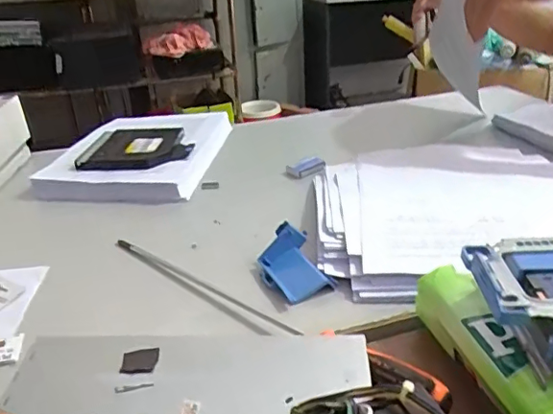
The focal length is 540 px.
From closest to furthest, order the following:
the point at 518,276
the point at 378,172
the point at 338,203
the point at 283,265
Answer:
1. the point at 518,276
2. the point at 283,265
3. the point at 338,203
4. the point at 378,172

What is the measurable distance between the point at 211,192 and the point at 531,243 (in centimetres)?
47.1

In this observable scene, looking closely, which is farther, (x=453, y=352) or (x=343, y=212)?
(x=343, y=212)

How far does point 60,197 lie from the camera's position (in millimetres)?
803

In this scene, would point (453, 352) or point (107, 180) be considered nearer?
point (453, 352)

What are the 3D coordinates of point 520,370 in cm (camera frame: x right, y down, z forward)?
(16.4, 11.0, 36.4)

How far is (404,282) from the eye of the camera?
51.8 cm

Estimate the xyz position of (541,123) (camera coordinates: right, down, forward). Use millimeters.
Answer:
(436, -138, 893)

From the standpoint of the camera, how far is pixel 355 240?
1.885ft

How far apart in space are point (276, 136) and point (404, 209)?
364mm

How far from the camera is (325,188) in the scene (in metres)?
0.71

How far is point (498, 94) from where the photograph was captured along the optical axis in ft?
3.62

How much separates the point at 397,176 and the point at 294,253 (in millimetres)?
208

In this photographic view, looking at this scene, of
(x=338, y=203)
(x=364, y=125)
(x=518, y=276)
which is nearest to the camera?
(x=518, y=276)

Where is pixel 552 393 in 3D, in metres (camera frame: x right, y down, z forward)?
(0.174, 0.117, 0.342)

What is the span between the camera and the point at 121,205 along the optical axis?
76.5 centimetres

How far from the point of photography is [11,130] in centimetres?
92.4

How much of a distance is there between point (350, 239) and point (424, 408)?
0.30 metres

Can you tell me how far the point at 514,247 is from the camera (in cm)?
41.3

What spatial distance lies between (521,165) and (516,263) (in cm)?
36.6

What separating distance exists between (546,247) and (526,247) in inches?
0.60

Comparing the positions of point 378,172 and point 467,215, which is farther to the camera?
point 378,172

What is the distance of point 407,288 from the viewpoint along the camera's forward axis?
51.3 cm
